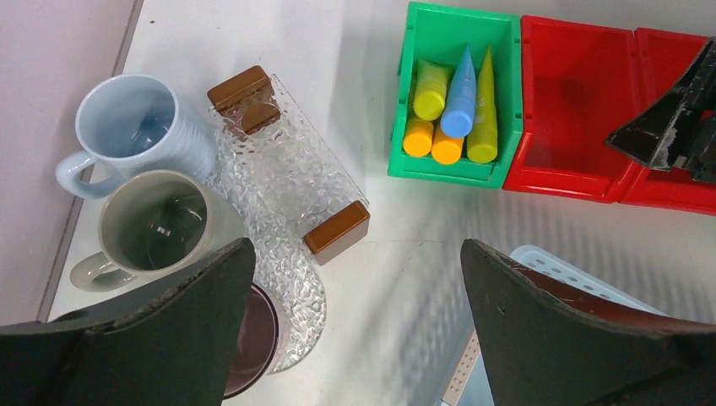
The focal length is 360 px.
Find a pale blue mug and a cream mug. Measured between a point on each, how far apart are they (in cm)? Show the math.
Pale blue mug: pixel (140, 130), depth: about 39.3 cm
Cream mug: pixel (170, 222), depth: about 37.5 cm
Difference across the image: about 10.7 cm
Depth difference = 39.3 - 37.5 = 1.8 cm
Distance = sqrt(difference across the image^2 + depth difference^2) = sqrt(10.7^2 + 1.8^2) = 10.9 cm
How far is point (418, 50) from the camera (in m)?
0.425
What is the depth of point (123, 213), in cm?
31.3
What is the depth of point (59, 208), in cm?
41.4
